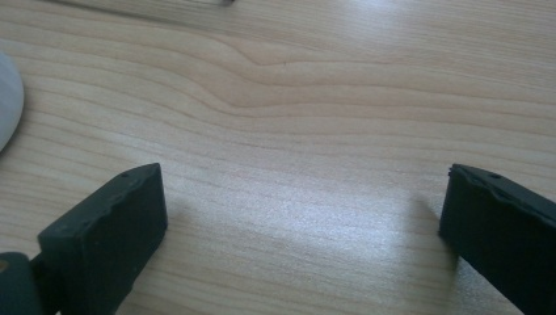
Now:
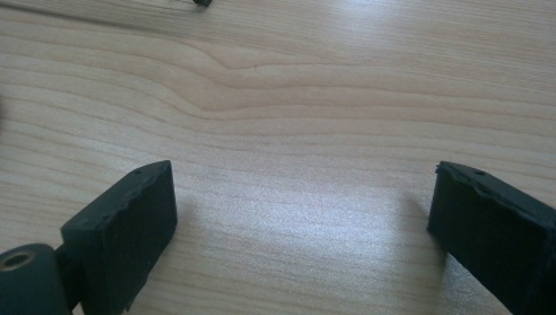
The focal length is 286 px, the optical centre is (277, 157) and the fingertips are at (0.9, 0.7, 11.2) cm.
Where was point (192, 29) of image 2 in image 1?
[218, 23]
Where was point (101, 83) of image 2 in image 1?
[128, 76]
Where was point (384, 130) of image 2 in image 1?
[415, 131]
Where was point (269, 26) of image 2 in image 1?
[297, 22]
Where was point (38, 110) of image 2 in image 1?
[66, 103]
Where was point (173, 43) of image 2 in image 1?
[200, 37]
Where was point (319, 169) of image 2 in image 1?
[352, 170]
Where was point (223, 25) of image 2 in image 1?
[250, 20]
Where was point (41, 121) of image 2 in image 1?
[69, 114]
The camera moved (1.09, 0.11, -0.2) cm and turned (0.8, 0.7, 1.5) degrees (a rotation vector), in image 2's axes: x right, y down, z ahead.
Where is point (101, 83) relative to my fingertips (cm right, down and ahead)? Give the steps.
Same point in image 1: (128, 76)
Lens distortion: small
With the camera's turn undone = (128, 76) rotated by (-0.8, -0.7, -1.5) degrees = (122, 84)
Shift in x = 122 - 101 = 21 px
Pixels from centre = 122 - 277 = -155 px
Depth = (focal length · move right - pixels from centre · move ahead) / shift = (286 · 1.09 - (-155) · (-0.2)) / 21 = (311.74 - 31) / 21 = 280.74 / 21 = 13.4 cm
Right of the camera = (x - centre x) · depth / focal length = (101 - 277) · 13.4 / 286 = -8.2 cm
Down from the camera = (y - centre y) · depth / focal length = (83 - 157) · 13.4 / 286 = -3.5 cm
Offset = (right, down, depth) - fingertips = (-8.2, -3.5, 13.4) - (0.9, 0.7, 11.2) = (-9.1, -4.2, 2.2) cm
Would the fingertips close on that exact spot? no
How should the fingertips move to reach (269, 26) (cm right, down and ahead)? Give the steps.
Same point in image 1: (297, 22)
Lens distortion: small
With the camera's turn undone = (297, 22) rotated by (-0.8, -0.7, -1.5) degrees = (290, 27)
Shift in x = 290 - 269 = 21 px
Pixels from centre = 290 - 277 = 13 px
Depth = (focal length · move right - pixels from centre · move ahead) / shift = (286 · 1.09 - 13 · (-0.2)) / 21 = (311.74 - (-2.6)) / 21 = 314.34 / 21 = 15.0 cm
Right of the camera = (x - centre x) · depth / focal length = (269 - 277) · 15.0 / 286 = -0.4 cm
Down from the camera = (y - centre y) · depth / focal length = (26 - 157) · 15.0 / 286 = -6.9 cm
Offset = (right, down, depth) - fingertips = (-0.4, -6.9, 15.0) - (0.9, 0.7, 11.2) = (-1.3, -7.6, 3.8) cm
Would the fingertips close on that exact spot? no
